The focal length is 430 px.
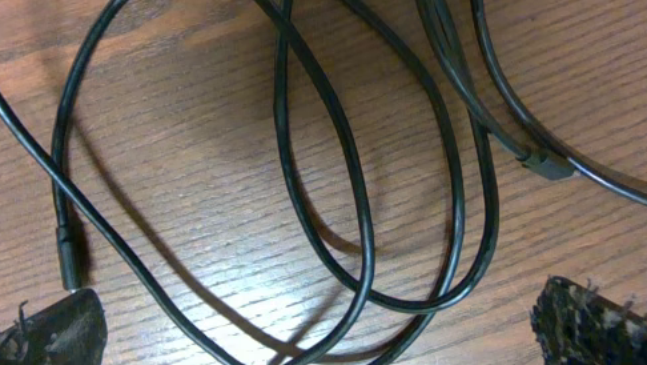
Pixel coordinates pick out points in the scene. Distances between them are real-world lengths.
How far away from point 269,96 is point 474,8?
0.087m

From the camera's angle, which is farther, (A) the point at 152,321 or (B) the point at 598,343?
(A) the point at 152,321

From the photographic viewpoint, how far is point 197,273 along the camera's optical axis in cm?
18.0

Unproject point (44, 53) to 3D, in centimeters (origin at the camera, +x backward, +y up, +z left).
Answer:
(-17.1, 5.3, 11.5)

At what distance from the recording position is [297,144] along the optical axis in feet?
0.574

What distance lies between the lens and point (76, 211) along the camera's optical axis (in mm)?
177

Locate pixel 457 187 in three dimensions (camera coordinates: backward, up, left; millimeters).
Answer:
(-174, -2, -53)

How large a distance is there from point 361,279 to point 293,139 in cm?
6.1

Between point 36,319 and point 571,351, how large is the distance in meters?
0.099

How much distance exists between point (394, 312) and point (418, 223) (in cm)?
3.9

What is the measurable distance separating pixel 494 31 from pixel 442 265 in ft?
0.317

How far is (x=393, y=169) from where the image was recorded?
176mm

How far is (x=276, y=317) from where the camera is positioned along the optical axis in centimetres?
18.1

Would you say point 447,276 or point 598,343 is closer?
point 598,343

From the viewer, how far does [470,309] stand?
0.182 meters

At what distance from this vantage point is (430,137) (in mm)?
176

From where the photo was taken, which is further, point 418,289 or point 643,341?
point 418,289

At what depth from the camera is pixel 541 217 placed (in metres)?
0.178

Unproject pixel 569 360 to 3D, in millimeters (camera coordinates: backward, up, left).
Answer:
(-85, -34, -47)

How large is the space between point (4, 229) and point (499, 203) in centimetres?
20.7

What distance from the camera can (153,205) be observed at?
0.177m
